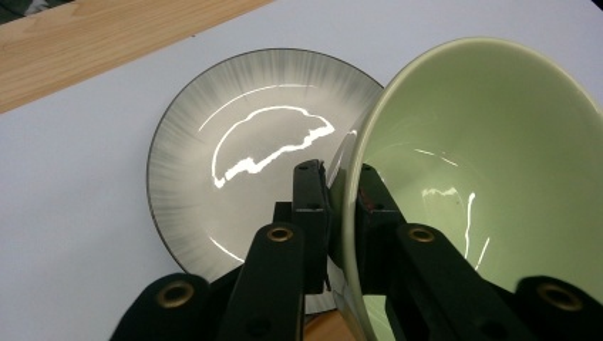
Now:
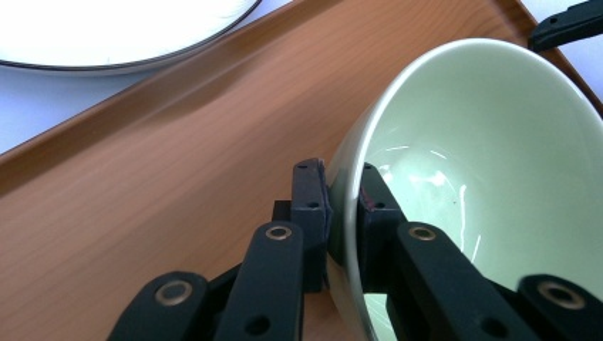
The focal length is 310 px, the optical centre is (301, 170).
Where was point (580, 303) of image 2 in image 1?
on the gripper
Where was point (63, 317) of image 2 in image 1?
out of view
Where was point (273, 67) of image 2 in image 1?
hidden
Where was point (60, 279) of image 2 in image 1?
out of view
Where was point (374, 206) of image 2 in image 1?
on the gripper
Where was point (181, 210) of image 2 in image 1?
out of view
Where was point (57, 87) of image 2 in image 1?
hidden
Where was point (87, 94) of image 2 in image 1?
hidden
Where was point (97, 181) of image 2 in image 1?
out of view
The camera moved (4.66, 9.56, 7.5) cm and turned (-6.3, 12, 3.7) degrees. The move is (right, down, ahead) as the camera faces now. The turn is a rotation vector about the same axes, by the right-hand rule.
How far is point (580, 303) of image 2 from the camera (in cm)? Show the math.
In image 1: it moves with the camera, so can't triangulate
Estimated depth ≈ 5.4 cm
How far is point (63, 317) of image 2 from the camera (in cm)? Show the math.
In image 1: out of view, so can't triangulate
Estimated depth ≈ 10.7 cm
